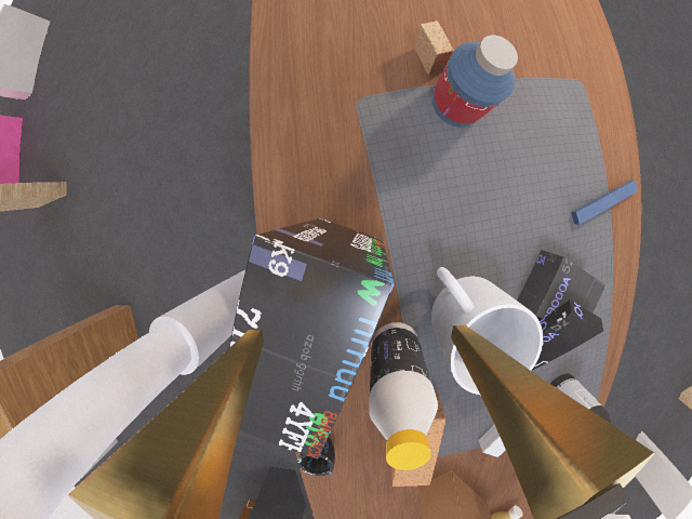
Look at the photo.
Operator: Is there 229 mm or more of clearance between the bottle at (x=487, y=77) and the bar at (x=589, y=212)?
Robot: No
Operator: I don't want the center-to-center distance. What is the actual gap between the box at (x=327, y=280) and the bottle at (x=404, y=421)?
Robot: 28 mm
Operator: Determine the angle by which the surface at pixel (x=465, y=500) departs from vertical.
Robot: 0°
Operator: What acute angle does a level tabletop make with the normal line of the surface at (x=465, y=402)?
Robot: 90°
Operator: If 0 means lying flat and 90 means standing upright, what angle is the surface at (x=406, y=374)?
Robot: 90°
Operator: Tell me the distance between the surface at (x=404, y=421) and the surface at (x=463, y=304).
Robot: 106 mm
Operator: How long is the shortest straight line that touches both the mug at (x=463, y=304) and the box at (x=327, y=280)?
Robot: 55 mm
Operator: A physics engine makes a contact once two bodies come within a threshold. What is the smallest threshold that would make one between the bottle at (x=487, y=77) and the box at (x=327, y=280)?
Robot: 147 mm
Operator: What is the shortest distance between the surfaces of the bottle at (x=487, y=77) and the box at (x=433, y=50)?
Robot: 9 mm
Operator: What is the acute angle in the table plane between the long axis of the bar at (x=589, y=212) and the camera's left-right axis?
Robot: 25°
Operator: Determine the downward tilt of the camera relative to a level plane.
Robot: 78°
